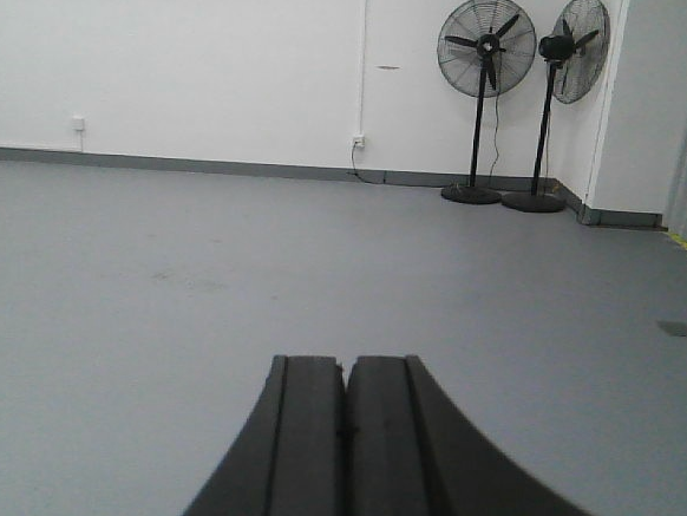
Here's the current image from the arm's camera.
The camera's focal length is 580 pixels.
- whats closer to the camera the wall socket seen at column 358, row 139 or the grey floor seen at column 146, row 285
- the grey floor
